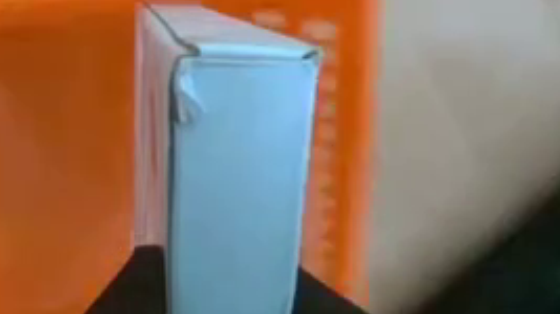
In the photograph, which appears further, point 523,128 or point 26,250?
point 523,128

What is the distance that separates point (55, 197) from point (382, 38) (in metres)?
0.13

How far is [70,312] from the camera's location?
0.21 m

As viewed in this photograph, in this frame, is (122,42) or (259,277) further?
(122,42)

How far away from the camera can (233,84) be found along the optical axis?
69mm

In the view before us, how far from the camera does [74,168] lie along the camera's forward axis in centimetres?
19.8

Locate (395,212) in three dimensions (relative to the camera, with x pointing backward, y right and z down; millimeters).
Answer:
(-281, 43, 22)

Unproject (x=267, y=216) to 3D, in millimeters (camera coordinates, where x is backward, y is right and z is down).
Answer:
(-74, -2, 6)

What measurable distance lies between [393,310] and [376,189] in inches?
2.34

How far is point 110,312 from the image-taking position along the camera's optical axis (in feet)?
0.25

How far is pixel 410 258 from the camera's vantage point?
29.3 cm

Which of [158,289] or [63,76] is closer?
[158,289]

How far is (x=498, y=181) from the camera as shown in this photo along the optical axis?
29.9 cm

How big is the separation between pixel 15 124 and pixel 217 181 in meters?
0.14

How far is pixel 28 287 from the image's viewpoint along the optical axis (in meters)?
0.20

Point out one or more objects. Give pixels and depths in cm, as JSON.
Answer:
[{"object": "slim white box", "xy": [235, 176], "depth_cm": 7.2}, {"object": "orange tray", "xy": [13, 176], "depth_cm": 19.1}]

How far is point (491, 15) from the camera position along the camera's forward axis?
269 millimetres

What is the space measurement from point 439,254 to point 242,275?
23.5 centimetres
